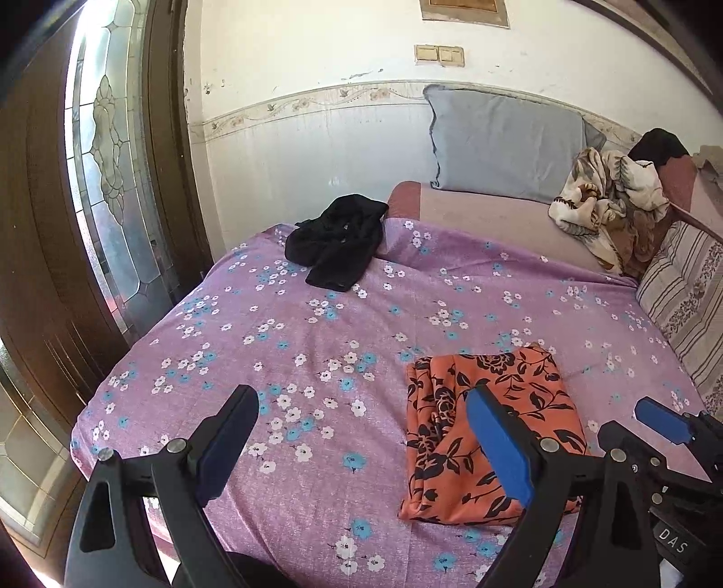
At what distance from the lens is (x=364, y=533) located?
0.716ft

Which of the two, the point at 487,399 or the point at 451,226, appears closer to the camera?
the point at 487,399

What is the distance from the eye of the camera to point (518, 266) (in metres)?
0.655

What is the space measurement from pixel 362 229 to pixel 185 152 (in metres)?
0.739

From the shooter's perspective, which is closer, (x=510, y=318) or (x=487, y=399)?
(x=487, y=399)

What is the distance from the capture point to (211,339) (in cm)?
49.6

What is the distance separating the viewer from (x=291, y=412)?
1.170 ft

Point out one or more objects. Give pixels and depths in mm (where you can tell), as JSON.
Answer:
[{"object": "purple flowered bedsheet", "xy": [316, 353], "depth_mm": 459}, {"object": "crumpled black garment", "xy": [339, 239], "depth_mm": 715}, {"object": "crumpled beige blanket", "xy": [609, 203]}, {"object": "grey pillow", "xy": [502, 140], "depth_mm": 651}, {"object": "striped cushion", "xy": [687, 294]}]

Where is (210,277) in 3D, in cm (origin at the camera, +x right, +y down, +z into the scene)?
(-44.3, -9.8, 73.3)

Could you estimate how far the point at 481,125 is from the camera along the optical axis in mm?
648

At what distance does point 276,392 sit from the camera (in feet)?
1.273

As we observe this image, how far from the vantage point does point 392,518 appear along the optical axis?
0.760 ft

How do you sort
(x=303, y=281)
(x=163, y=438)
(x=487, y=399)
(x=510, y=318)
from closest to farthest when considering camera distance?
(x=487, y=399)
(x=163, y=438)
(x=510, y=318)
(x=303, y=281)

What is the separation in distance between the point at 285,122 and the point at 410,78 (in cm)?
45.8

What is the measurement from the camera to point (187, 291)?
0.941 metres

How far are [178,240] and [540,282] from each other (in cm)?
119.3

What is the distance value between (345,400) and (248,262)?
1.772ft

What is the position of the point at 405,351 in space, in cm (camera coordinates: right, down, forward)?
(7.5, 6.8, 46.2)
